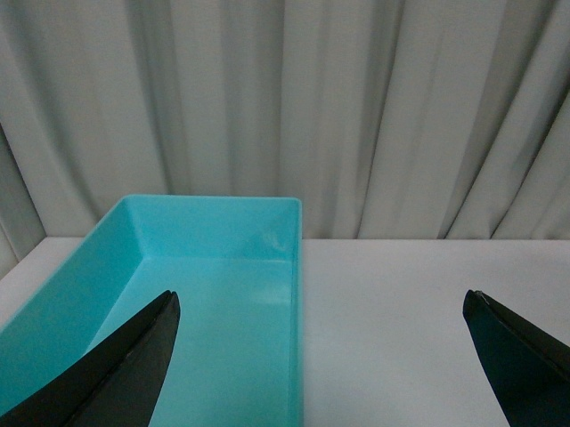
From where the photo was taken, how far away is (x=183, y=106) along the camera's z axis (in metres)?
0.447

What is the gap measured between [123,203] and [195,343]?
0.206 meters

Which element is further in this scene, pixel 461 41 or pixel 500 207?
pixel 500 207

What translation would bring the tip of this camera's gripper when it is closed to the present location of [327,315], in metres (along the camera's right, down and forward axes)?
(0.043, 0.097, 0.332)

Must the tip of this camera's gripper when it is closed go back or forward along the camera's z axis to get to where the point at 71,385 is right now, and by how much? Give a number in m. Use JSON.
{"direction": "back", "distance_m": 0.037}

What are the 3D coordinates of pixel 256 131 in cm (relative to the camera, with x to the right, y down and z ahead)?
(-3.7, -11.7, 47.7)

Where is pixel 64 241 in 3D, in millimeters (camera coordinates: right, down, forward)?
(-348, 36, 558)

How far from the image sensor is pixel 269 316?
426 millimetres

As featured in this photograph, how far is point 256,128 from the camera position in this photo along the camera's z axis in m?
0.475

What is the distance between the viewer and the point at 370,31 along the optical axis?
1.338ft

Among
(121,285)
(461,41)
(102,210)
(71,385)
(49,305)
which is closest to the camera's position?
(71,385)

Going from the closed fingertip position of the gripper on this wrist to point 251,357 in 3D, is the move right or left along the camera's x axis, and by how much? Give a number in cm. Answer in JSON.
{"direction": "left", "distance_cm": 4.4}

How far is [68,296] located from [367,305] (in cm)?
33.9

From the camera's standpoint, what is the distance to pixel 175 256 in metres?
0.517

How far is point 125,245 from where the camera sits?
476 millimetres

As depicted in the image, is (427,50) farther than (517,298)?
No

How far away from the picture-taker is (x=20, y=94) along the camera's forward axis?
42.7 cm

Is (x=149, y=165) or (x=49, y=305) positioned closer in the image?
(x=49, y=305)

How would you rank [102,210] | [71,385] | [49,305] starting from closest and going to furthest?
[71,385] < [49,305] < [102,210]

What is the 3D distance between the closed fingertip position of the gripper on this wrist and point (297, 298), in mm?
234

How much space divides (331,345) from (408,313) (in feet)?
0.372

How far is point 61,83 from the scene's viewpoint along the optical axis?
43.6 centimetres

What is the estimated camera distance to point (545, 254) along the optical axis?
555 mm

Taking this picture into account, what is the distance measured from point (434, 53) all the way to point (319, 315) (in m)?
0.335

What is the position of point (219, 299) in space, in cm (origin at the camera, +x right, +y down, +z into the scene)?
(-8.2, 10.2, 45.0)

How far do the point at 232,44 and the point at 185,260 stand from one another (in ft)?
0.967

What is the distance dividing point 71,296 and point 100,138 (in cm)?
22.1
